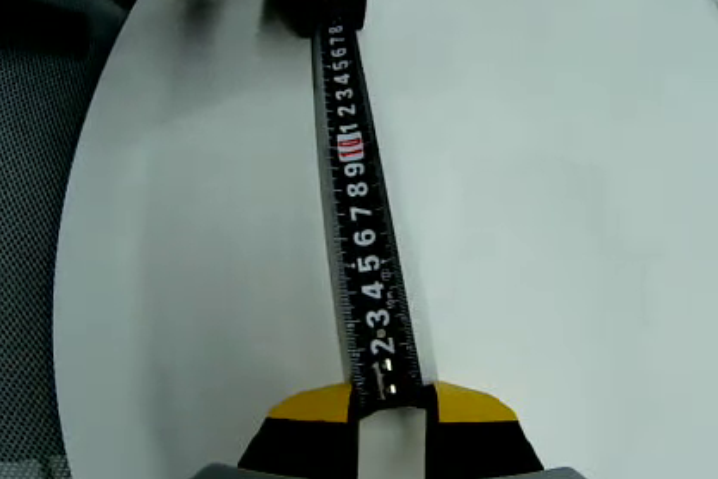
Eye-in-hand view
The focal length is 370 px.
width of the tape measure?
The tape measure has a width of 0.9 inches.
depth from camera for the tape measure
The camera sees the tape measure at a depth of 4.6 inches.
